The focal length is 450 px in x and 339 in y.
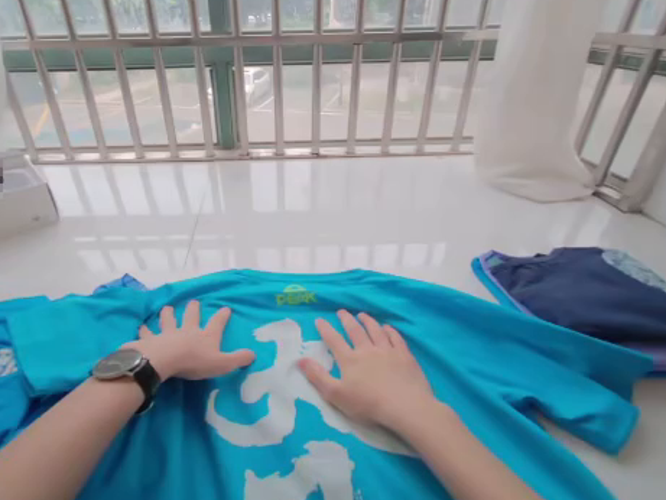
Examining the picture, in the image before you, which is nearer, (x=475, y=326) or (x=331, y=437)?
(x=331, y=437)

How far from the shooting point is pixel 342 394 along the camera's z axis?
471 mm

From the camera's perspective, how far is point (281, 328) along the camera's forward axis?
576 millimetres

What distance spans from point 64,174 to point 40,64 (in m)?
0.442

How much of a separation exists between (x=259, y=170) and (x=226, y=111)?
241 millimetres

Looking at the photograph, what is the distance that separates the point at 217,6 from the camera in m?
0.919

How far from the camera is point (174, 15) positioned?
0.913 meters

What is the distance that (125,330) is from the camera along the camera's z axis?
504 mm

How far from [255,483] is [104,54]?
113.6 cm

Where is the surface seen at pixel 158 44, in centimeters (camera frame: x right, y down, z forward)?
(-42.7, -65.8, 94.2)

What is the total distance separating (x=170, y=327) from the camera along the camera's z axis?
1.754 ft

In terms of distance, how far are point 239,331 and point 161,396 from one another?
126mm

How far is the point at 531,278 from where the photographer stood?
0.619 m

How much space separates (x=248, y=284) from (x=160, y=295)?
0.392 feet

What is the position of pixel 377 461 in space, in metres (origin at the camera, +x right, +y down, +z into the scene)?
(0.031, 0.221, 0.436)

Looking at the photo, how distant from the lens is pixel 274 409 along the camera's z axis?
1.554 ft

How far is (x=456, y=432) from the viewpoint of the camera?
42.7cm

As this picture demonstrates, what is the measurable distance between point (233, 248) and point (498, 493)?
1264 mm

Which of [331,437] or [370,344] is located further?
[370,344]

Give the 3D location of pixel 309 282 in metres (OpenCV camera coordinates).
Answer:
(-0.036, 0.053, 0.633)
